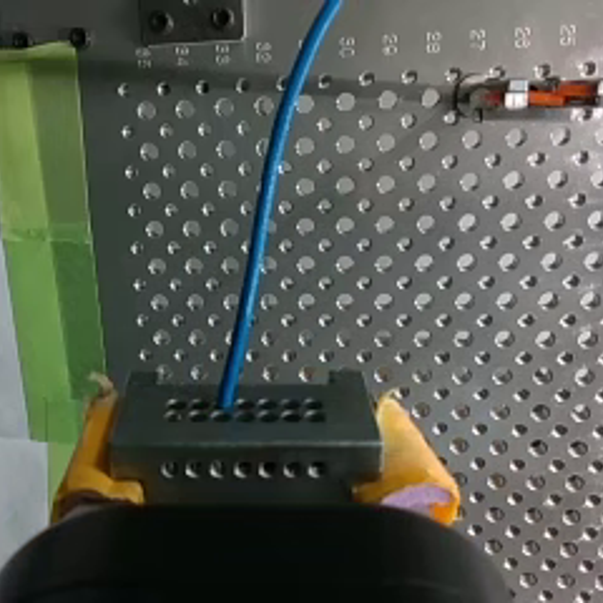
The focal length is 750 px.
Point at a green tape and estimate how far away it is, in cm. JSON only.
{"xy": [31, 76], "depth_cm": 38.6}
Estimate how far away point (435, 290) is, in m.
0.39
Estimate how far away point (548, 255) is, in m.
0.38
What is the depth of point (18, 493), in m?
0.46
